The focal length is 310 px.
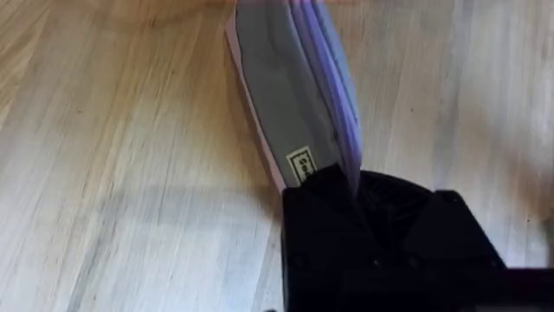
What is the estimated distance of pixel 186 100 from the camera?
281 millimetres

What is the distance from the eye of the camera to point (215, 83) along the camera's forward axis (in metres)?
0.288

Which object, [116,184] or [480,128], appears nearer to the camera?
[116,184]

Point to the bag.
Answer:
(286, 103)

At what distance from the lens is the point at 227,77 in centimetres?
29.1

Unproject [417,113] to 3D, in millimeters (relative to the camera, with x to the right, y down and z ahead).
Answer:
(143, -45, 315)

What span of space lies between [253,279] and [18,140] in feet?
0.722

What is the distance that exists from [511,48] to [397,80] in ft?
0.486

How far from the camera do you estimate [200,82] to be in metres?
0.286

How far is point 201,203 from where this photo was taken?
0.876 ft

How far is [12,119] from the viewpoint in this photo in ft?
0.837

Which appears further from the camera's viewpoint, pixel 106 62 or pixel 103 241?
pixel 106 62

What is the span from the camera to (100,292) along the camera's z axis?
0.796ft

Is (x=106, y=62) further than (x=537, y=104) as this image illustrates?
No

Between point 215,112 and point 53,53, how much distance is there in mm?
146

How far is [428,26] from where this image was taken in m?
0.337

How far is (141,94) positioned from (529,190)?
0.387 m

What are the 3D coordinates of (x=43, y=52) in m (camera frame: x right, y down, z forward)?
(-0.197, -0.091, 0.269)
